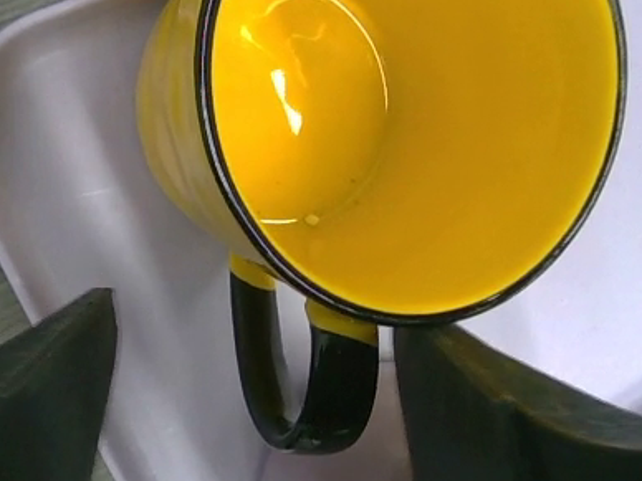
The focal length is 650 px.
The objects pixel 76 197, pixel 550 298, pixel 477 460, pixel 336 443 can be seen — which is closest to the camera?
pixel 477 460

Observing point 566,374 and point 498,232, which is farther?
point 566,374

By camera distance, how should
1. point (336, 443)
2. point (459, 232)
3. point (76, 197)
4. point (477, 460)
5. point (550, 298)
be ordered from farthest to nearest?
point (550, 298), point (76, 197), point (459, 232), point (336, 443), point (477, 460)

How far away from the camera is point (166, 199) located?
0.18 meters

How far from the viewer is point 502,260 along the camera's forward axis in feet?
0.44

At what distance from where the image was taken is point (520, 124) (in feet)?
0.49

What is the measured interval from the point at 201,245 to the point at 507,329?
12.0 cm

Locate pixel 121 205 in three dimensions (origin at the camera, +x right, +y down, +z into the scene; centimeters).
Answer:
(-5.6, -1.0, 17.7)

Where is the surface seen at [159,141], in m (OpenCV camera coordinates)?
(-0.037, -0.023, 0.145)

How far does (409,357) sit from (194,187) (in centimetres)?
5.5

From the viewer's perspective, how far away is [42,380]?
9.4cm

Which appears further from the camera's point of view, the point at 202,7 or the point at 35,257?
the point at 35,257

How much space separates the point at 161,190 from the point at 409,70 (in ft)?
0.25

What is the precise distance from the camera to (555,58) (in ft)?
0.45

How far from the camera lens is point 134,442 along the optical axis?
188 mm

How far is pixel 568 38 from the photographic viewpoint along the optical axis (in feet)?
0.44

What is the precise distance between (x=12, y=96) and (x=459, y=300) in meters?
0.12

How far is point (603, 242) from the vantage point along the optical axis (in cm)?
25.7

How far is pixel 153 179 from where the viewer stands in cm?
18.0

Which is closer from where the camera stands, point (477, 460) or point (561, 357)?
point (477, 460)

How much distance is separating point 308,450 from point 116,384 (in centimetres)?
7.9

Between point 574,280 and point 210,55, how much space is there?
19.6 cm

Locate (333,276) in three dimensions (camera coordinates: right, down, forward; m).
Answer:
(0.002, 0.007, 0.130)
